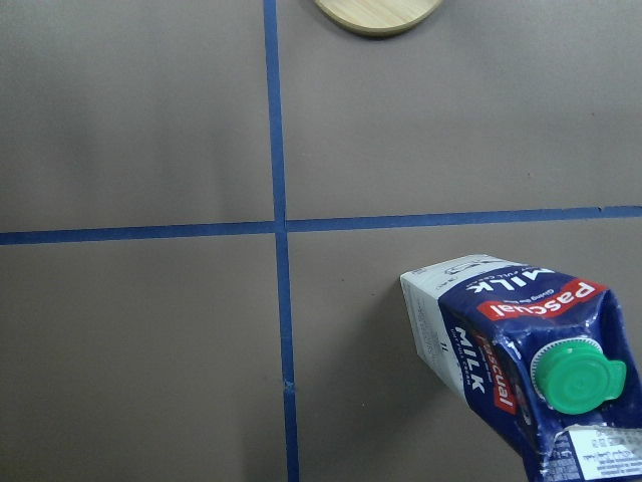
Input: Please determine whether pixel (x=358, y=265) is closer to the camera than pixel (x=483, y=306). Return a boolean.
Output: False
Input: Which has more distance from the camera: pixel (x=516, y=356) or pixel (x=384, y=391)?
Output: Pixel (x=384, y=391)
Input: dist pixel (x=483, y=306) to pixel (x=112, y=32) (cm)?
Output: 33.7 centimetres
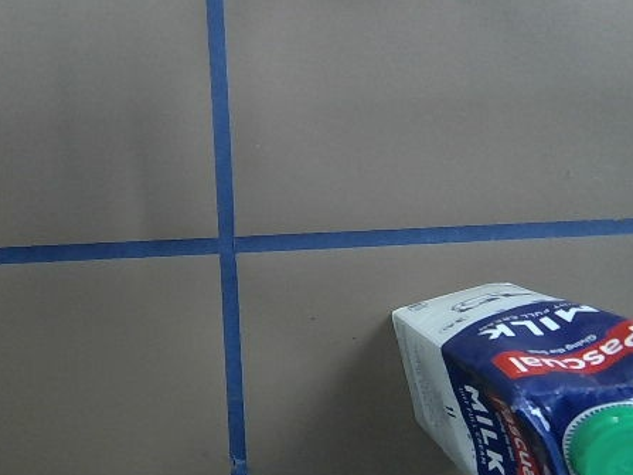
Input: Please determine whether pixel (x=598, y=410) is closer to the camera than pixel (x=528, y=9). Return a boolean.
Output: True
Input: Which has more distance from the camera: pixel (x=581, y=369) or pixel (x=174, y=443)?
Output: Pixel (x=174, y=443)
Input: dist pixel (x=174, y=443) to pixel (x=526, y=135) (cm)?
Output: 27.8 centimetres
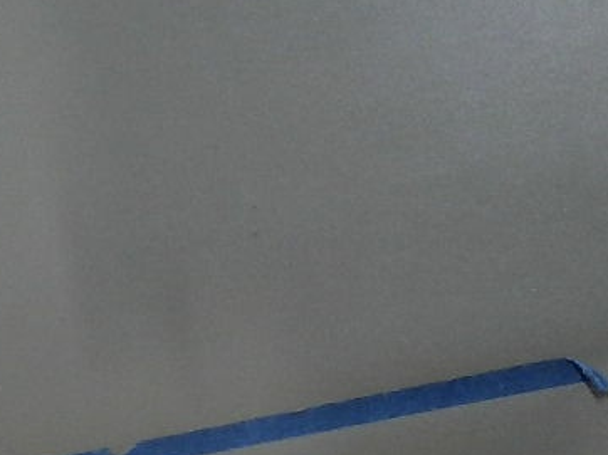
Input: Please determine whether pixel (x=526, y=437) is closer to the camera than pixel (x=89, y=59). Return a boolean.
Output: True
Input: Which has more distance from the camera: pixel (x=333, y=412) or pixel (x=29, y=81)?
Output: Pixel (x=29, y=81)
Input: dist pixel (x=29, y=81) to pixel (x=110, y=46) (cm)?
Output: 3.9 centimetres
